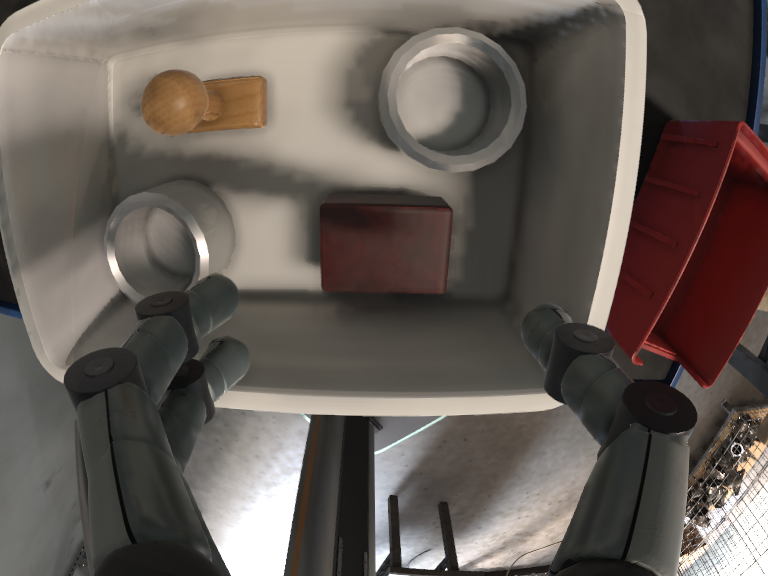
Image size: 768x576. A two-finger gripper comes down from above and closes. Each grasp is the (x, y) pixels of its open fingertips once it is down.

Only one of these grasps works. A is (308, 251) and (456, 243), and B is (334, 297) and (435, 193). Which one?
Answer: A

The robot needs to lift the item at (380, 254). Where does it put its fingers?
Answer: [[309, 228], [455, 243]]

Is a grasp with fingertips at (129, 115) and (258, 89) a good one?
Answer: Yes

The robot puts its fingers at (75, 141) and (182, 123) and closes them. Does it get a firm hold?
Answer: No

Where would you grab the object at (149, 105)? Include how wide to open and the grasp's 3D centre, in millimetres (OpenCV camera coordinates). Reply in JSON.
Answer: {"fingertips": [[181, 156], [199, 53]], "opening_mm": 53, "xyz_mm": [-95, -90, 164]}

